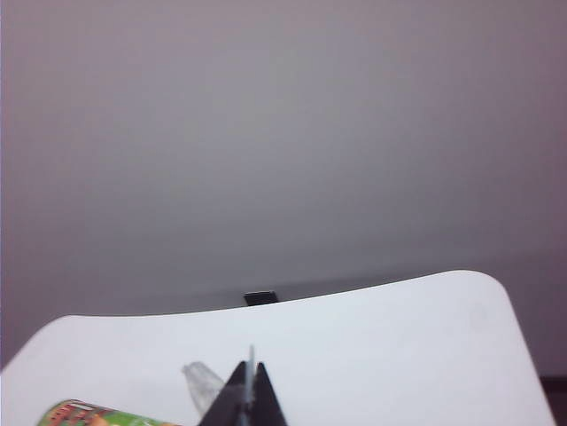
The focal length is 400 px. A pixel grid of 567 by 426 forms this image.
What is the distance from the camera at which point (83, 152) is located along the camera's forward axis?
0.898 metres

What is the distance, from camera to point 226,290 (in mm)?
1067

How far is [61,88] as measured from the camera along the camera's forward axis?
818mm

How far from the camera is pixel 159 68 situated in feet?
2.485

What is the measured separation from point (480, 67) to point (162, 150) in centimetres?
62.0

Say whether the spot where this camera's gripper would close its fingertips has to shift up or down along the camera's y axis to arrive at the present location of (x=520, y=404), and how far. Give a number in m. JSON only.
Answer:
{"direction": "down", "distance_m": 0.127}

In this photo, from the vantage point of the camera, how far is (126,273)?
1103mm

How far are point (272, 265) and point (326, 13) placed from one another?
0.569 m

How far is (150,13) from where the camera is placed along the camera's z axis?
705mm

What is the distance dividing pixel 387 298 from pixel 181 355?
0.278m

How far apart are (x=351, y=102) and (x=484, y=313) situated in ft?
1.413

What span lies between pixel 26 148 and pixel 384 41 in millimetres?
807

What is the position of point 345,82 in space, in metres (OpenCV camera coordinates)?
(0.101, -0.225, 0.707)

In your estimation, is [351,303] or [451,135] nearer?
[351,303]

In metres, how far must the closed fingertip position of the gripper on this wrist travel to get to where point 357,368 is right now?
0.366

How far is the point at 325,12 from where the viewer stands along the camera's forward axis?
653 millimetres

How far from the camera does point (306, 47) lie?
68.7 centimetres

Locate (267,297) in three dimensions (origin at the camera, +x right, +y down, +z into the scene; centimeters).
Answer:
(-5.6, 22.3, 104.3)

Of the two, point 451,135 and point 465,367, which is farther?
point 451,135

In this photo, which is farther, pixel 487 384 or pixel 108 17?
pixel 108 17

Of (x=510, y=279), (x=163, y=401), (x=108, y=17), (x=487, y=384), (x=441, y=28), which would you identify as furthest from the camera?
(x=510, y=279)

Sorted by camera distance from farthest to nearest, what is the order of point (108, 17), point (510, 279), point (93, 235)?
point (93, 235) > point (510, 279) > point (108, 17)

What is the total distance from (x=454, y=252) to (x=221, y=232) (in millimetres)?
526

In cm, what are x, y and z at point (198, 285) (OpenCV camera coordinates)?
(-24.2, 19.6, 107.6)

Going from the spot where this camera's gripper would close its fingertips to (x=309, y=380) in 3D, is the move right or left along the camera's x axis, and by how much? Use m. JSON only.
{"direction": "right", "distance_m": 0.032}

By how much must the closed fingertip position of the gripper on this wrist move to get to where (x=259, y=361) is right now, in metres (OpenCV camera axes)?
(-0.026, 0.141, 0.384)

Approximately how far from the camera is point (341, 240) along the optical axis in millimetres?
902
